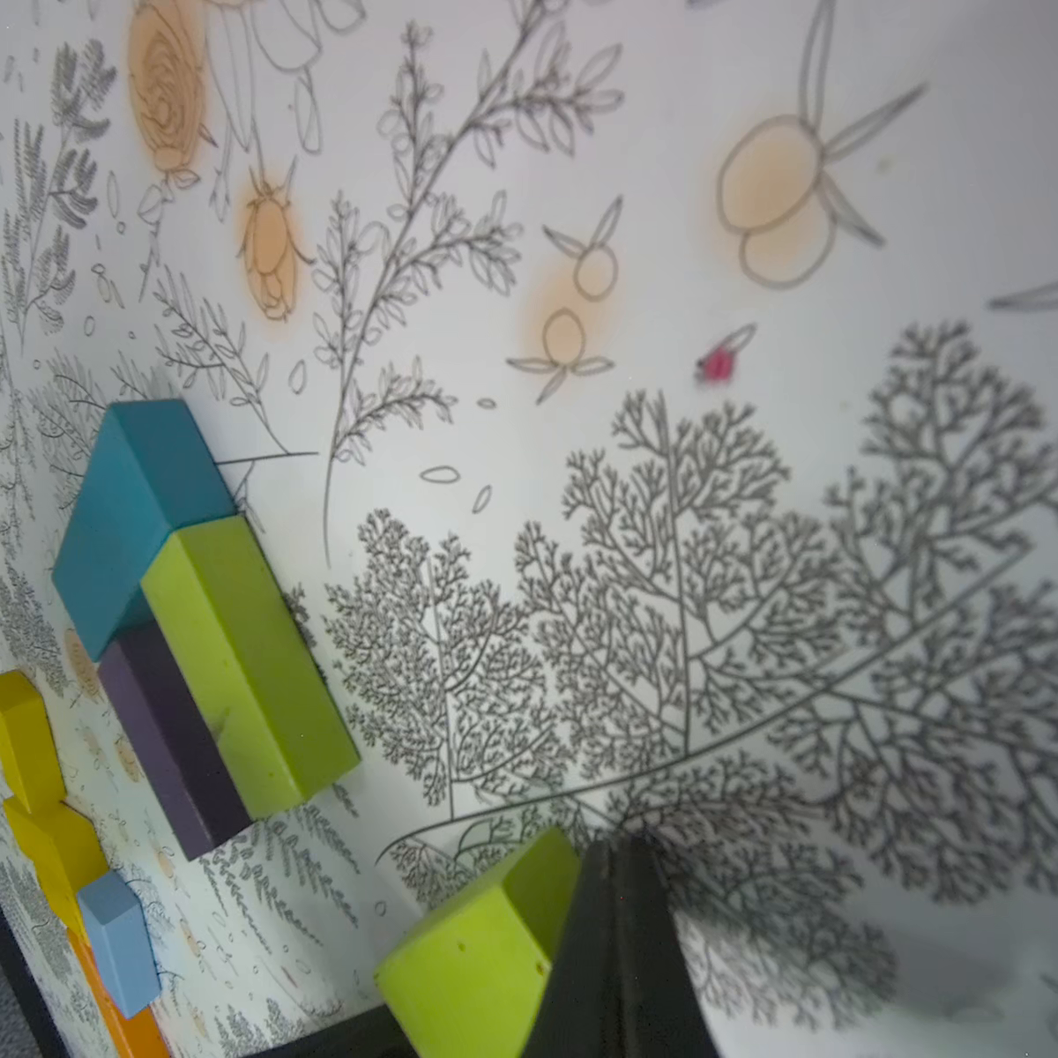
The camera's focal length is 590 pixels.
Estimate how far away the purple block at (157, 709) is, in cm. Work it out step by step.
Physical size: about 6.1 cm
Edge pixels: (119, 631), (222, 844)
Size in pixels = sqrt((222 - 119)^2 + (844 - 631)^2) = 237 px
Distance = focal length * physical size / size in pixels = 590 * 6.1 / 237 = 15.2 cm
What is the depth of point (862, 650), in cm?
6.8
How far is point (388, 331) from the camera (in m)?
0.097
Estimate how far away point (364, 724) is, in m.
0.131
